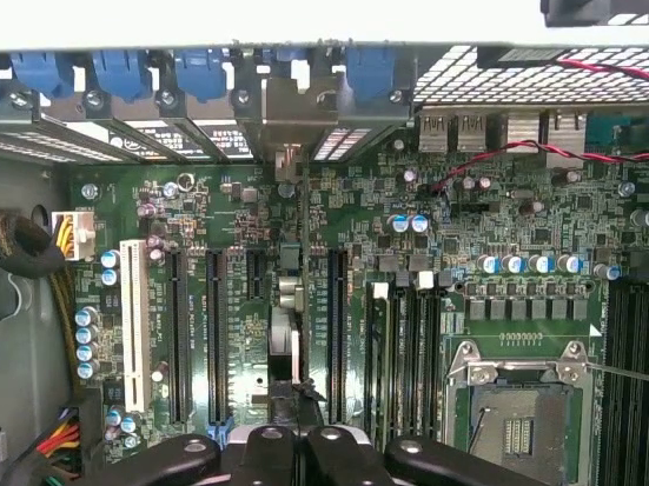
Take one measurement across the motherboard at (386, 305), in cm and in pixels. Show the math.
Actual span: about 27.5 cm
Endpoints: (75, 282), (607, 322)
Span in the image = sqrt((607 - 75)^2 + (322 - 282)^2) = 534 px
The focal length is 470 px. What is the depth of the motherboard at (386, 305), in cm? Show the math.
Distance from the camera = focal length * actual span / span in the image = 470 * 27.5 / 534 = 24.2 cm
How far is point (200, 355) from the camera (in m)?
0.241
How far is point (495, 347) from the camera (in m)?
0.237
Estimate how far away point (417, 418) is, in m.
0.241
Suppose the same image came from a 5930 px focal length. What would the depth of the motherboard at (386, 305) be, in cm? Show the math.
Distance from the camera = focal length * actual span / span in the image = 5930 * 27.5 / 534 = 305.4 cm
